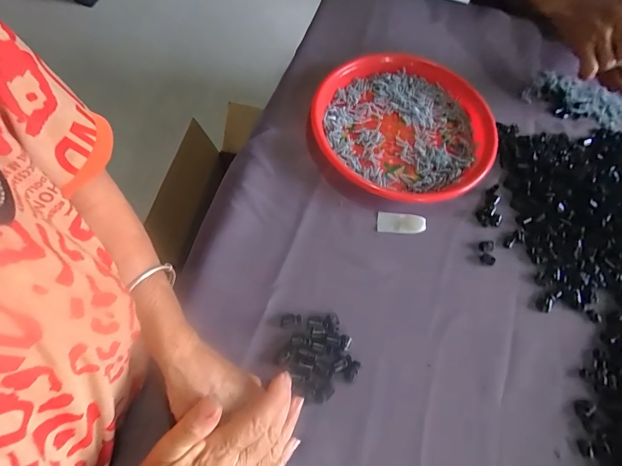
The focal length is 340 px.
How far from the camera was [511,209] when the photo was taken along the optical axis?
0.425 meters

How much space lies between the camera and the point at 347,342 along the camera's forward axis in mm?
342

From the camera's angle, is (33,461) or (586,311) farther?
(586,311)

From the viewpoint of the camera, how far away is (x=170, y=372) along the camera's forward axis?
0.845 ft

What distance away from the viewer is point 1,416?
173 mm

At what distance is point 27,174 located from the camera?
18.2 centimetres

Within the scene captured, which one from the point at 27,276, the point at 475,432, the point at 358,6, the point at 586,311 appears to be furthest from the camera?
the point at 358,6

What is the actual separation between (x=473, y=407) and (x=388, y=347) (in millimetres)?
97

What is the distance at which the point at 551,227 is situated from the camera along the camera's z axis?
0.403 meters

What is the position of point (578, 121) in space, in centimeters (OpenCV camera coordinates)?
(38.4, -16.0, 48.3)

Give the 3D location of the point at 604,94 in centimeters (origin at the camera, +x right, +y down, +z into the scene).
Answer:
(43.1, -20.3, 49.4)

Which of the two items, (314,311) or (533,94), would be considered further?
(533,94)

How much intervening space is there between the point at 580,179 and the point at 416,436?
0.362m

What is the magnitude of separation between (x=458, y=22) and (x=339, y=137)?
0.322 metres

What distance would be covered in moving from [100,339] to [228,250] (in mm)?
170

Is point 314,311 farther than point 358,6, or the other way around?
point 358,6

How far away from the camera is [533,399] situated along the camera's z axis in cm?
33.6

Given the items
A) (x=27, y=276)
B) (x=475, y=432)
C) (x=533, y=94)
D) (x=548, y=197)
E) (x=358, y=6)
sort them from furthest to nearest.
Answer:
(x=358, y=6)
(x=533, y=94)
(x=548, y=197)
(x=475, y=432)
(x=27, y=276)

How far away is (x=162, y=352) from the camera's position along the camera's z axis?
10.19 inches

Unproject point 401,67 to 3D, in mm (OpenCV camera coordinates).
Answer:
(132, -242, 490)

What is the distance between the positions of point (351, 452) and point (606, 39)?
0.532 meters

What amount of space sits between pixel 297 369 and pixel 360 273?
0.403 feet

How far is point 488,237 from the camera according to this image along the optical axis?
1.329 ft
